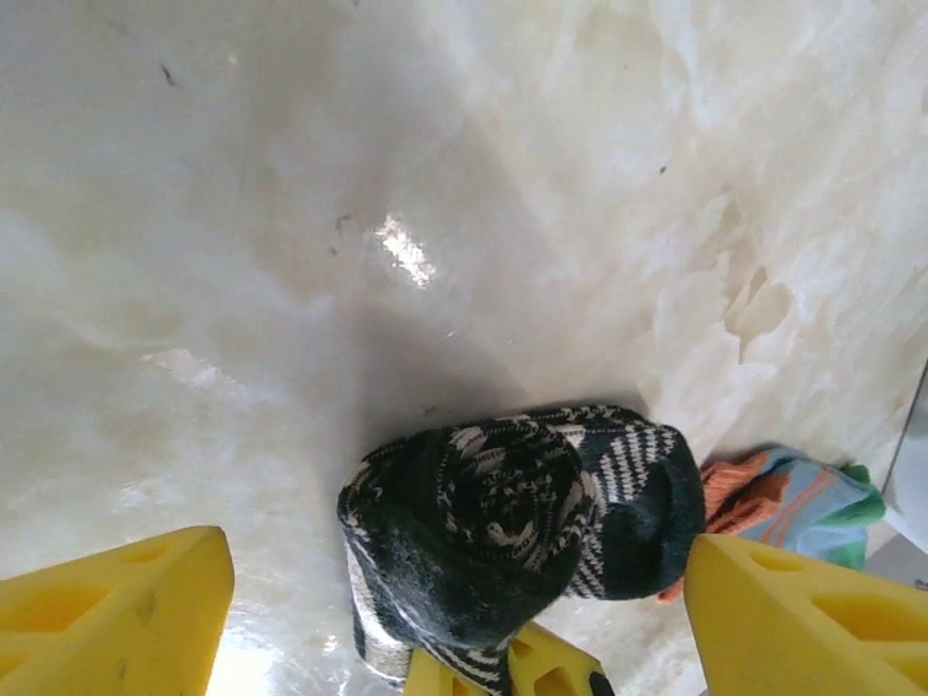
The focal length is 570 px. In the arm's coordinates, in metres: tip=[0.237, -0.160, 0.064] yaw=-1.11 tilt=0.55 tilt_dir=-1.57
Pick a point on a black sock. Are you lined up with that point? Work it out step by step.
Black sock: pixel (508, 508)
Going straight down, the gripper lands at: (347, 375)
Error right in the image ≈ 0.021 m
Error up in the image ≈ -0.021 m
Image right, in the arm's axes = (cos(yaw), sin(yaw)) = (cos(-1.11), sin(-1.11)) = (0.445, -0.896)
Image up, in the arm's axes = (-sin(yaw), cos(yaw)) = (0.896, 0.445)
Move = error right × image right + error up × image up = 0.021 × (0.445, -0.896) + (-0.021) × (0.896, 0.445) = (-0.009, -0.028) m
Goal = tip + move = (0.237, -0.160) + (-0.009, -0.028) = (0.228, -0.188) m
Length of the move = √((-0.009)² + (-0.028)²) = 0.029 m
Lined up (within 0.02 m)? 0.029 ≥ 0.02, so no
